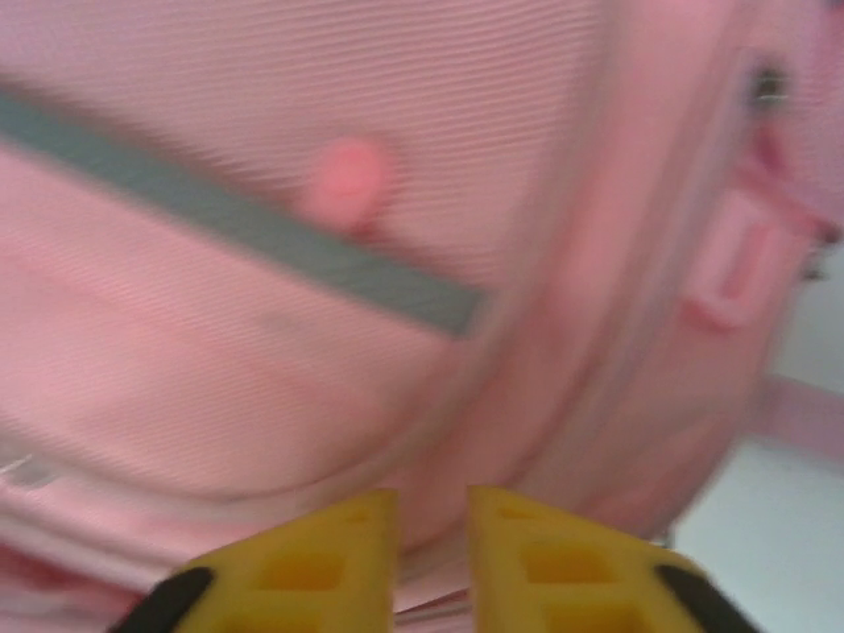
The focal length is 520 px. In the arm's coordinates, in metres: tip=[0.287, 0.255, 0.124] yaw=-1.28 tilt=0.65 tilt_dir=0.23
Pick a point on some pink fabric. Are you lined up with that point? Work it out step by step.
Pink fabric: at (330, 383)
Spot straight below the gripper: (433, 514)
Error right in the image ≈ -0.017 m
Error up in the image ≈ 0.024 m
Image right, in the arm's axes = (cos(yaw), sin(yaw)) = (cos(-1.28), sin(-1.28)) = (0.287, -0.958)
Image up, in the arm's axes = (-sin(yaw), cos(yaw)) = (0.958, 0.287)
Move = error right × image right + error up × image up = -0.017 × (0.287, -0.958) + 0.024 × (0.958, 0.287) = (0.018, 0.023) m
New position = tip + move = (0.287, 0.255) + (0.018, 0.023) = (0.305, 0.278) m
Distance to move = √(0.018² + 0.023²) = 0.029 m
Lined up (within 0.02 m)? 0.029 ≥ 0.02, so no
